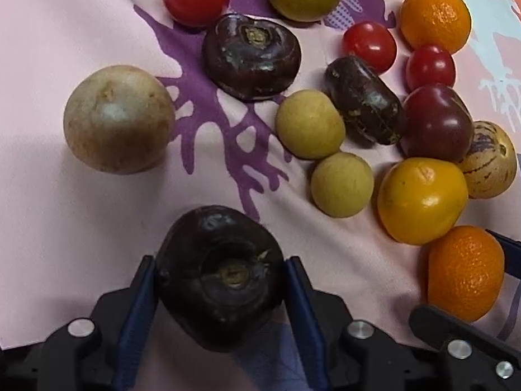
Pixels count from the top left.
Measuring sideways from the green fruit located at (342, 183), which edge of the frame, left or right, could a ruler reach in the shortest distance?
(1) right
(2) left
(1)
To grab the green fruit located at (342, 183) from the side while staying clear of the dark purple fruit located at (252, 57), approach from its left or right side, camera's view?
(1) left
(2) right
(2)
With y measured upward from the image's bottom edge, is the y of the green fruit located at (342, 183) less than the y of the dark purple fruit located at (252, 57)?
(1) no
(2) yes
(2)
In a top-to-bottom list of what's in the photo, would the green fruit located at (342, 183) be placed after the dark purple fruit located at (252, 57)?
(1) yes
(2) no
(1)
